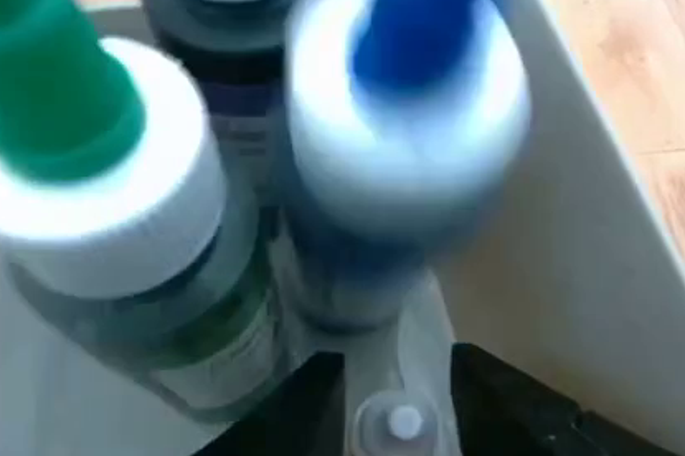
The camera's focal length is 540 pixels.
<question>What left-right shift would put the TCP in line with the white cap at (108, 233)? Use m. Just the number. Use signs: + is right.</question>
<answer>-0.033</answer>
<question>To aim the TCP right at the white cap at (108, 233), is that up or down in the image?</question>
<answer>up</answer>
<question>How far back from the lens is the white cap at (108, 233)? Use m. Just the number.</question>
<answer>0.051</answer>
